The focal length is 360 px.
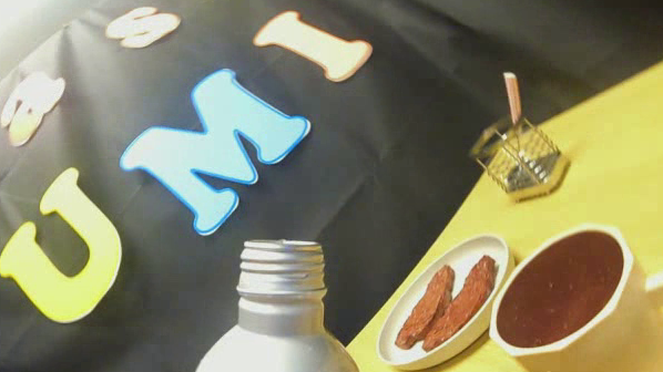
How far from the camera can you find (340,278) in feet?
1.990

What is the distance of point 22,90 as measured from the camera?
2.342 feet

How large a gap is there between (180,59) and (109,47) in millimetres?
243

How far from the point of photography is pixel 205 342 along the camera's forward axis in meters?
0.540

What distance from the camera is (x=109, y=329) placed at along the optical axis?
525 mm

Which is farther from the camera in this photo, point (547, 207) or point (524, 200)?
point (524, 200)

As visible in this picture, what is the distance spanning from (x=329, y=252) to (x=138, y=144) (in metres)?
0.458

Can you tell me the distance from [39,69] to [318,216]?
0.927 meters

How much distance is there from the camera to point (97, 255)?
0.575 m

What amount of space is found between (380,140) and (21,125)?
2.851ft

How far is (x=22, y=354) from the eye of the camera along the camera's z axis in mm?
470

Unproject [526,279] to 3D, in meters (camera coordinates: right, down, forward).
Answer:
(0.093, 0.044, 0.148)

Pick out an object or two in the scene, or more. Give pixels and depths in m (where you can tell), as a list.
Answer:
- small white oval plate (391, 349): 0.321 m
- cream cup (600, 347)
- wire holder (520, 158)

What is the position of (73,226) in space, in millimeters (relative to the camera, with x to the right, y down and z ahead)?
(-508, 67, 591)

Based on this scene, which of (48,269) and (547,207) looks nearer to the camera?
(547,207)

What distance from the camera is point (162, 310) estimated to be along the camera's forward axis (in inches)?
21.73

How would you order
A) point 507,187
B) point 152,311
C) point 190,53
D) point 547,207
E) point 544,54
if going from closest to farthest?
point 547,207 < point 507,187 < point 152,311 < point 544,54 < point 190,53

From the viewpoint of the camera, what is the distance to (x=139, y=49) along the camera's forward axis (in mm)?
772
